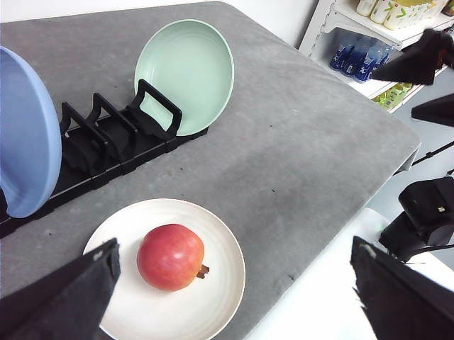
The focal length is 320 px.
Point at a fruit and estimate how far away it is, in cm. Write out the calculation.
Position in the image: (171, 257)
Edges: (143, 239), (197, 275)
Apparent span = sqrt((197 - 143)^2 + (275 - 239)^2) = 65 px
Physical span ≈ 8.0 cm
Depth = focal length * physical span / apparent span = 320 * 8.0 / 65 = 39.4 cm
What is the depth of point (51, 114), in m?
0.33
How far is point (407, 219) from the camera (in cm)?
51.8
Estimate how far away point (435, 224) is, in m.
0.46
